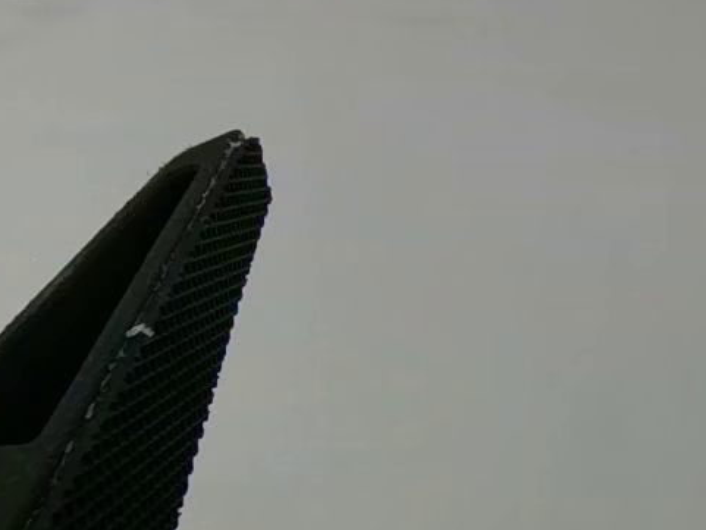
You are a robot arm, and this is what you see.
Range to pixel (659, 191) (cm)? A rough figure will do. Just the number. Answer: 32
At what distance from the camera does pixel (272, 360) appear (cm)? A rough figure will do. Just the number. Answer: 29
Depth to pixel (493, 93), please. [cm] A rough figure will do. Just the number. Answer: 38
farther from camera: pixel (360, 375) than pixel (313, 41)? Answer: No
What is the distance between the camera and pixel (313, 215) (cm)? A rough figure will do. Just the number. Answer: 34
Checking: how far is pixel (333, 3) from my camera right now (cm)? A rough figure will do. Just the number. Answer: 45
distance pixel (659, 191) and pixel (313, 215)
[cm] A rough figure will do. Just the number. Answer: 12
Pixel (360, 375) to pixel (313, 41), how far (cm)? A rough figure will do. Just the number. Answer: 19
